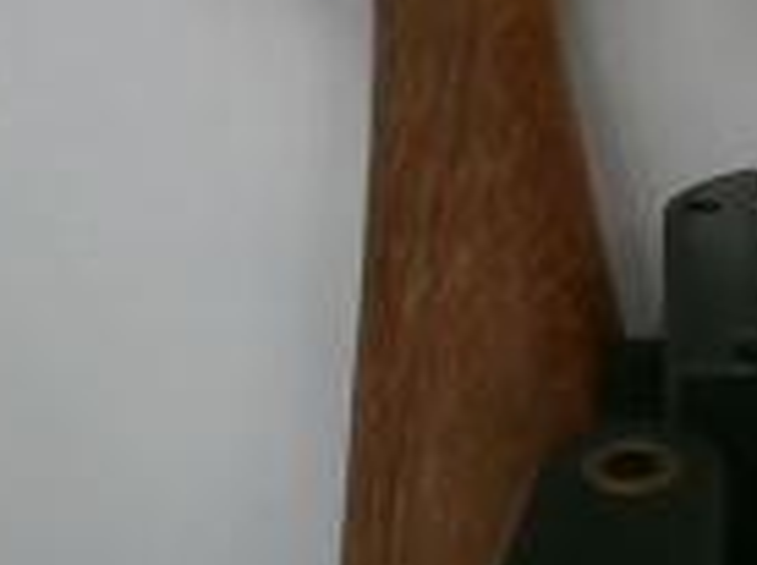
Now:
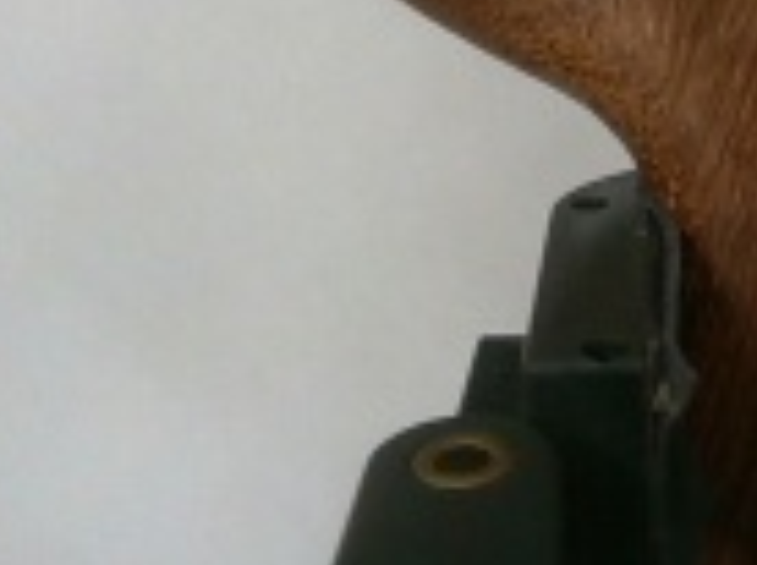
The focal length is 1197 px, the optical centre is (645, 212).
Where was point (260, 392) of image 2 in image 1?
out of view
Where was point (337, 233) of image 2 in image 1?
out of view
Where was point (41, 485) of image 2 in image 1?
out of view
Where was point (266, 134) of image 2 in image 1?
out of view
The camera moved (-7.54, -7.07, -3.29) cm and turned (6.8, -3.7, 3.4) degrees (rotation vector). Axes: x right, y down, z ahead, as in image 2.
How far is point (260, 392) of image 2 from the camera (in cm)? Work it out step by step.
Same point in image 1: out of view, so can't triangulate
Depth ≈ 19.1 cm
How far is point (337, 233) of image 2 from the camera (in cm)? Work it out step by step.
Same point in image 1: out of view, so can't triangulate
Depth ≈ 20.2 cm
